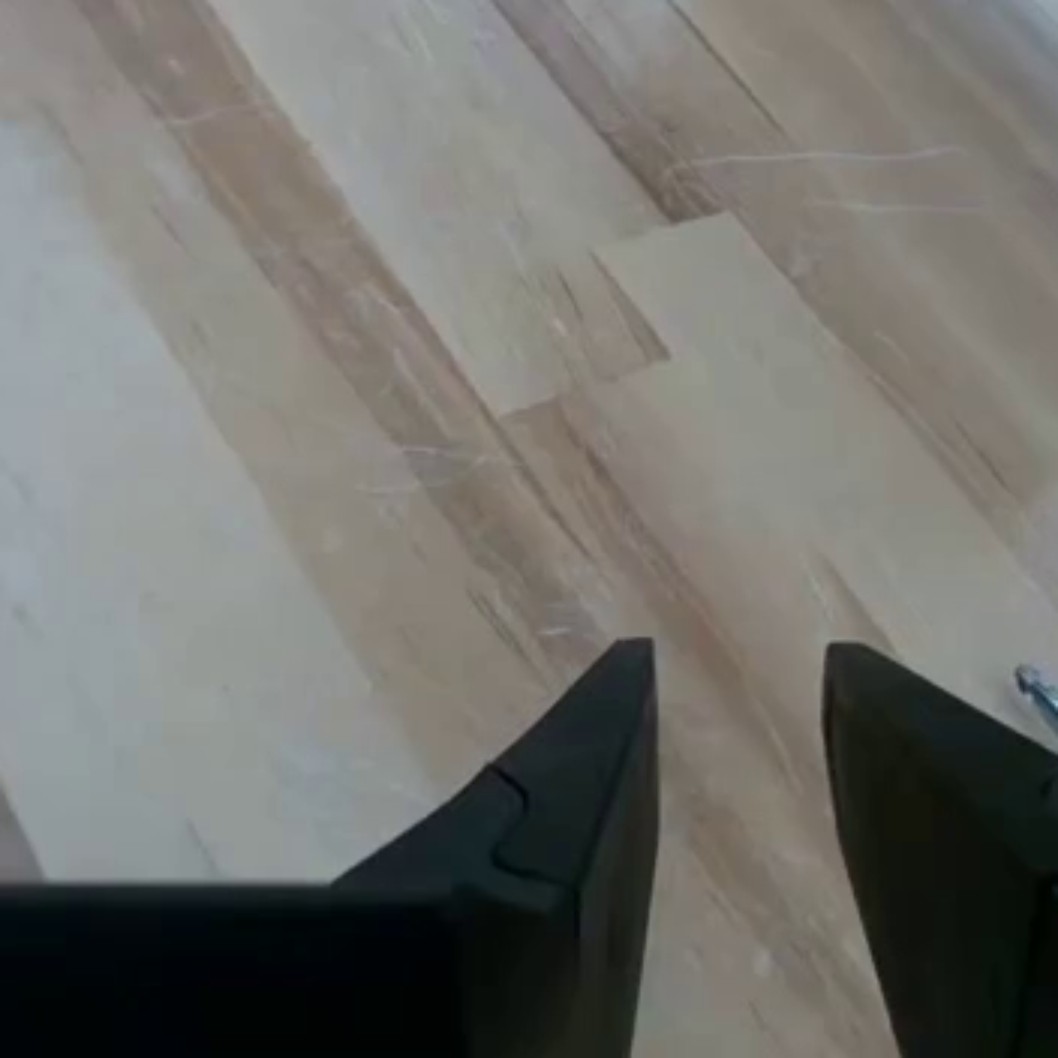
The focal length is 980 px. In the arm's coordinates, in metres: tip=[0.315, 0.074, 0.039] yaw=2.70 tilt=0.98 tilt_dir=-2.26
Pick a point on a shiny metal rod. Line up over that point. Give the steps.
Shiny metal rod: pixel (1035, 683)
Where the gripper would land: (612, 810)
Offset right in the picture ≈ 0.087 m
Offset up in the picture ≈ 0.033 m
Picture right, in the arm's axes = (cos(yaw), sin(yaw)) = (cos(2.70), sin(2.70)) = (-0.904, 0.427)
Picture up, in the arm's axes = (-sin(yaw), cos(yaw)) = (-0.427, -0.904)
Move = offset right × picture right + offset up × picture up = 0.087 × (-0.904, 0.427) + 0.033 × (-0.427, -0.904) = (-0.093, 0.007) m
Goal = tip + move = (0.315, 0.074) + (-0.093, 0.007) = (0.222, 0.081) m
Distance to move = √((-0.093)² + 0.007²) = 0.093 m
Already lined up (within 0.02 m)? 0.093 ≥ 0.02, so no
